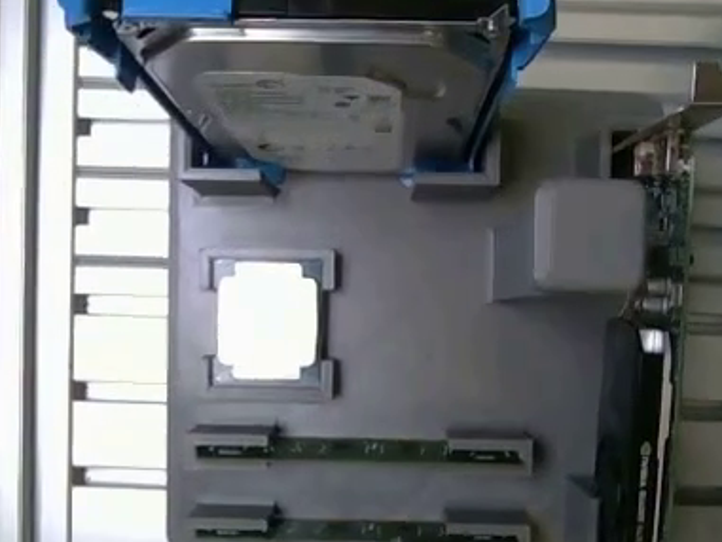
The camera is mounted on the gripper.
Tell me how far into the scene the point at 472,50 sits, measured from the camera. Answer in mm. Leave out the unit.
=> 194
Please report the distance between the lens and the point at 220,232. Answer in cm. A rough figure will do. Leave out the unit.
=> 33
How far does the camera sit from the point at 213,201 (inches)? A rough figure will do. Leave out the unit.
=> 13
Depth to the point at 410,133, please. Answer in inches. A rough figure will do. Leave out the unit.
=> 10
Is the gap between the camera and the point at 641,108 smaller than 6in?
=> Nope.
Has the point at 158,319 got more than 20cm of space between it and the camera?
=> Yep.
